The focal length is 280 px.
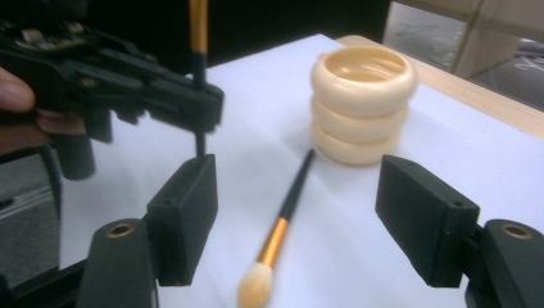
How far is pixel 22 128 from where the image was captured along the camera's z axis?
196 millimetres

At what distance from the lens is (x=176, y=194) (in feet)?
0.236

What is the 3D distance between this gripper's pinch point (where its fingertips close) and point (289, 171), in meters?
0.199

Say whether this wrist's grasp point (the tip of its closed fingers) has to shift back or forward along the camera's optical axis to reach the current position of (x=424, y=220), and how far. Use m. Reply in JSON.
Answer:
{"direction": "back", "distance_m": 0.037}

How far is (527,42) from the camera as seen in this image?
1794mm

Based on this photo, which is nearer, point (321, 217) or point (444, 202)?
point (444, 202)

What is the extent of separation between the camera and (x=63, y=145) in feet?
0.699

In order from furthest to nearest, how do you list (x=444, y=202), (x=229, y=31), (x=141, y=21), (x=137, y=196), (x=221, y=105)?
1. (x=229, y=31)
2. (x=141, y=21)
3. (x=137, y=196)
4. (x=221, y=105)
5. (x=444, y=202)

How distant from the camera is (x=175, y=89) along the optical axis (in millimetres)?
166

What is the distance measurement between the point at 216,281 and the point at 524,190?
0.302m

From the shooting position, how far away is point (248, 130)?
368 millimetres

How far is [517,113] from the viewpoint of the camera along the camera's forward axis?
0.387m

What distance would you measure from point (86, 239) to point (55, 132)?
0.114 meters

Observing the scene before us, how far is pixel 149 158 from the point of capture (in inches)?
13.40

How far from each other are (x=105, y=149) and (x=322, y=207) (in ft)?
0.927

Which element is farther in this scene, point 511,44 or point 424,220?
point 511,44

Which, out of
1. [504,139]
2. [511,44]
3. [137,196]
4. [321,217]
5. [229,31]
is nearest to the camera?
[321,217]

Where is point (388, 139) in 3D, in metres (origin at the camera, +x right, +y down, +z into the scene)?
(0.121, -0.015, 0.289)

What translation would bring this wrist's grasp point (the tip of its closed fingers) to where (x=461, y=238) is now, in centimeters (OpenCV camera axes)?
(3.8, 1.4, -4.3)

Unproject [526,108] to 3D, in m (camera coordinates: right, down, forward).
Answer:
(0.364, -0.065, 0.395)

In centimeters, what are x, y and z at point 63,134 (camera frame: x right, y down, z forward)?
(-15.6, -1.5, 20.7)

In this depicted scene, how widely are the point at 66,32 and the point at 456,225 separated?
9.08 inches

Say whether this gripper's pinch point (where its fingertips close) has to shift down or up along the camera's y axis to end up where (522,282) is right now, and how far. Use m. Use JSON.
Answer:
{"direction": "down", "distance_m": 0.016}

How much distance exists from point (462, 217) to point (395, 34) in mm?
2456

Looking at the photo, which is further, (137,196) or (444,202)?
(137,196)

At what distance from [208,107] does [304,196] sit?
155mm

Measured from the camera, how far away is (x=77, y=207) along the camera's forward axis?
292 millimetres
